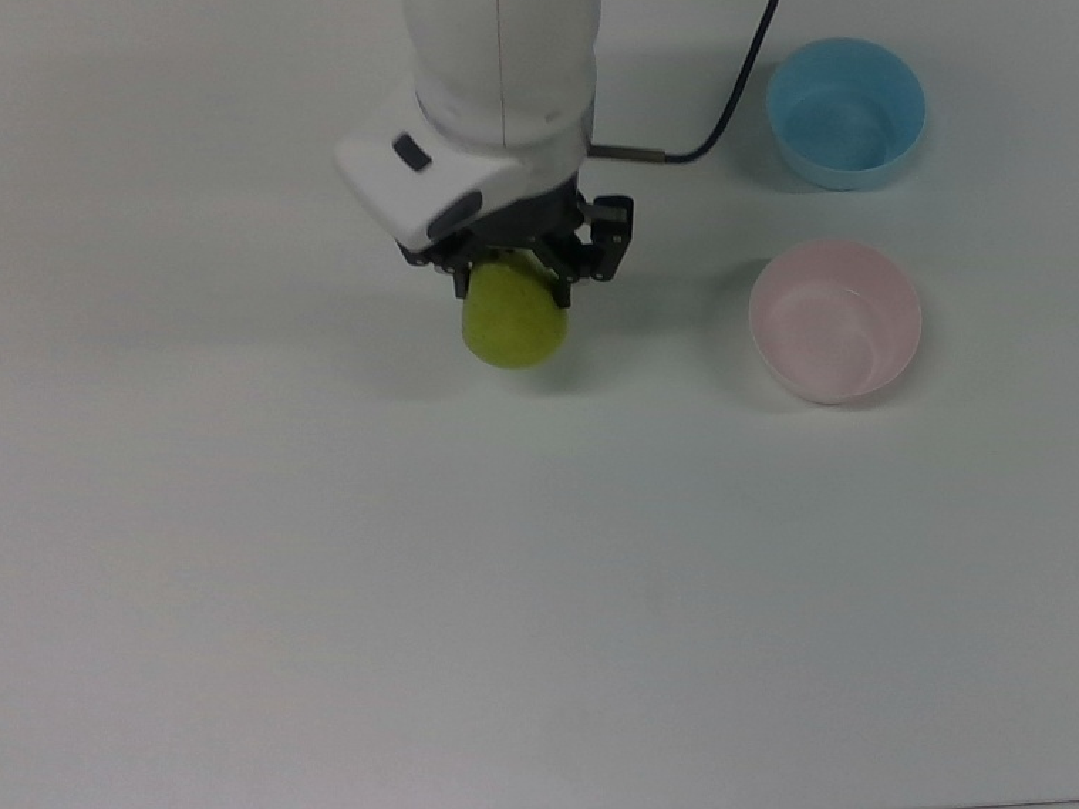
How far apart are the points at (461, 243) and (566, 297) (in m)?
0.089
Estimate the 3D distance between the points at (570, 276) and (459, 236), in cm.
7.1
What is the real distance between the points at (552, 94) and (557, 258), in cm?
17.9
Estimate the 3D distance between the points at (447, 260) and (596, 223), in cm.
10.0
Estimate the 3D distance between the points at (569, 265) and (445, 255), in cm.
7.5
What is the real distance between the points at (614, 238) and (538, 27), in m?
0.217
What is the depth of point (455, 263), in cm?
76.7
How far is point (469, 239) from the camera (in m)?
0.729
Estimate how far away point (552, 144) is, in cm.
61.1
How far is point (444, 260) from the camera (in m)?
0.765
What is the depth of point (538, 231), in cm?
69.0
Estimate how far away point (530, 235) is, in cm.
69.1
